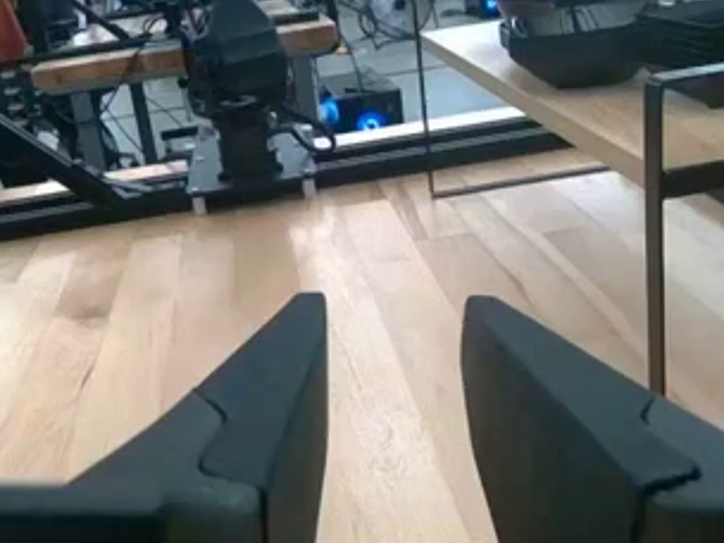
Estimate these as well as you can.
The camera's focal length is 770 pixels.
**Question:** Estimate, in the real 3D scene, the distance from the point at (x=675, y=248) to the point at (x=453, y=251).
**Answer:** about 16.0 cm

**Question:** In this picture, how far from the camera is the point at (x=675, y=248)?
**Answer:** about 57.2 cm

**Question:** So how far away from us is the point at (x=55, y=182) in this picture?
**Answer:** about 76.1 cm

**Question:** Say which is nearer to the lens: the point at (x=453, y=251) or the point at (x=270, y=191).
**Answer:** the point at (x=453, y=251)

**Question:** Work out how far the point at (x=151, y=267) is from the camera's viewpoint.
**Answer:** about 64.1 cm

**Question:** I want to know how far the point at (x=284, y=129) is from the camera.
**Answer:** about 78.6 cm

